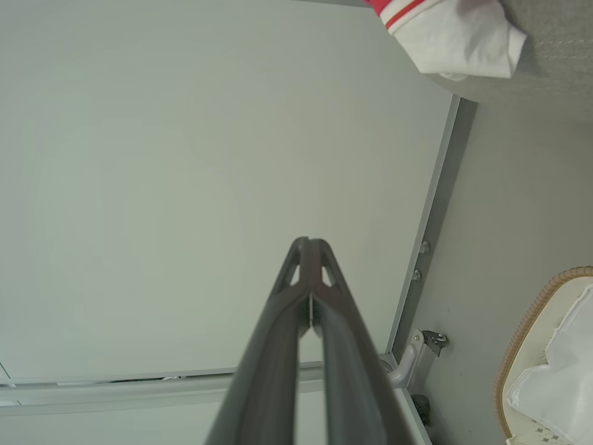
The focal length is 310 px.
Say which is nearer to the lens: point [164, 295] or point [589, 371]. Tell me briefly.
Point [589, 371], by the look of it.
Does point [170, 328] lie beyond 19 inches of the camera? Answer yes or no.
yes
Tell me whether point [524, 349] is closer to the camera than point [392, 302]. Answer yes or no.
yes
